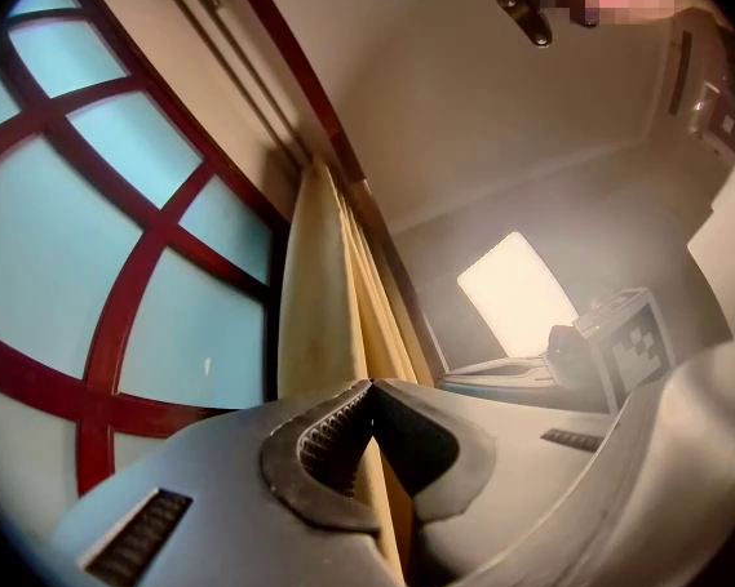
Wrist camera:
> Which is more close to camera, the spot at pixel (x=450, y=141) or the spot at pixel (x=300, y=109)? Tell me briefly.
The spot at pixel (x=300, y=109) is closest.
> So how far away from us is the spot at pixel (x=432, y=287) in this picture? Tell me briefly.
137.8 cm or so.
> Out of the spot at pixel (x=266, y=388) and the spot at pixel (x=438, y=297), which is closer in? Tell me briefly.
The spot at pixel (x=266, y=388) is nearer the lens.
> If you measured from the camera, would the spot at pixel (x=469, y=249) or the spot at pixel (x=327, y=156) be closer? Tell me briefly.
The spot at pixel (x=327, y=156) is the nearer one.
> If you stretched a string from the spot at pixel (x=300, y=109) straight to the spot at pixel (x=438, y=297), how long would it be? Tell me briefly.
Estimated: 130.9 cm.
